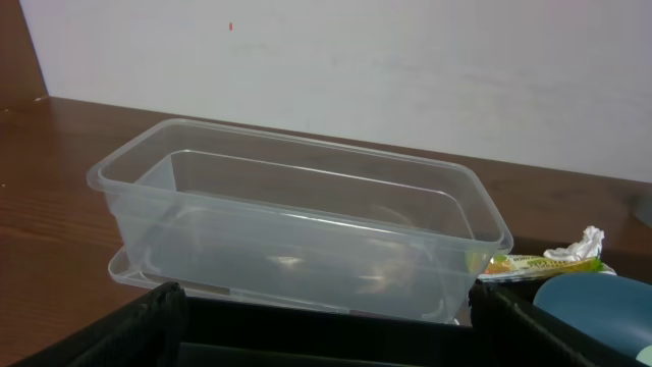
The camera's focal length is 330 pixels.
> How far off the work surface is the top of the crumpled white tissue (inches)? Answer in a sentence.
It reaches 2.2 inches.
